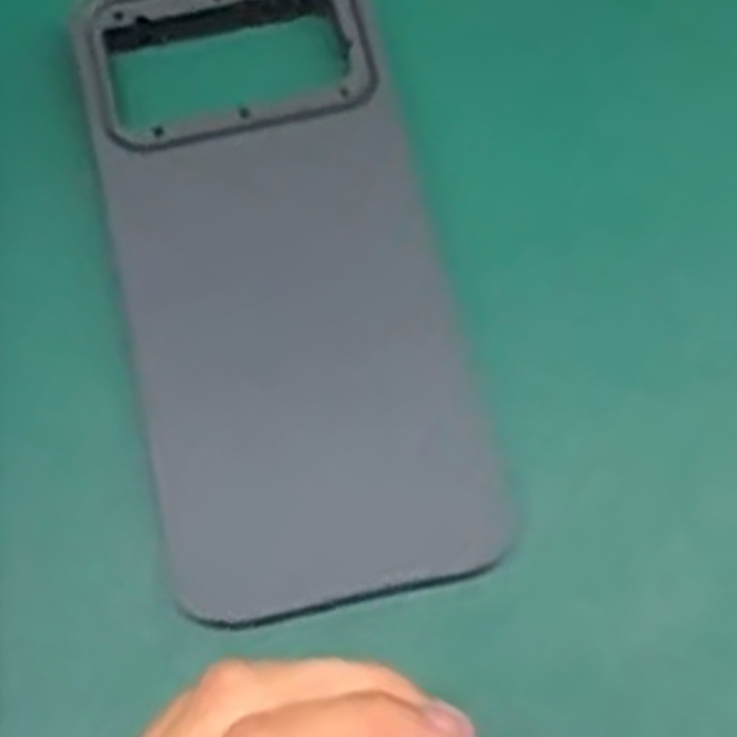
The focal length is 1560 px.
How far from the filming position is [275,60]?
383mm

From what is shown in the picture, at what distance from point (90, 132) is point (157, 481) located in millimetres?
86

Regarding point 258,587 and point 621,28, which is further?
point 621,28

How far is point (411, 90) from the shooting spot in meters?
0.381

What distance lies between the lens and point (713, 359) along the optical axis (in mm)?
378

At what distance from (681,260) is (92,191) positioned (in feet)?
0.471

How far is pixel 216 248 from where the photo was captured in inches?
14.62

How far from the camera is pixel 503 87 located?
385 mm

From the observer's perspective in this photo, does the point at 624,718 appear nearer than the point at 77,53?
Yes

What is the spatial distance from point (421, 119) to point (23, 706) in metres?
0.165

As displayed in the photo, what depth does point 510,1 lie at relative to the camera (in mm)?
390

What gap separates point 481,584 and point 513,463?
2.9 centimetres

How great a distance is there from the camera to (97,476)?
1.168ft

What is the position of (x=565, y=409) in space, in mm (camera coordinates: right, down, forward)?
(46, 9, 369)

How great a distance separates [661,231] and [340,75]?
0.287 feet

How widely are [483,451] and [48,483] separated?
0.100m

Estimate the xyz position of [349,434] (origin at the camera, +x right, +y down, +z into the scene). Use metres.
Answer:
(-0.004, 0.015, 0.363)

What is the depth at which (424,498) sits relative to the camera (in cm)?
35.9

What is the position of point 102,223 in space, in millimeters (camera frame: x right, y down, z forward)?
(-64, -35, 369)

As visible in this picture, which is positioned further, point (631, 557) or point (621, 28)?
point (621, 28)

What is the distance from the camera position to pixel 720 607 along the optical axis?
1.167ft
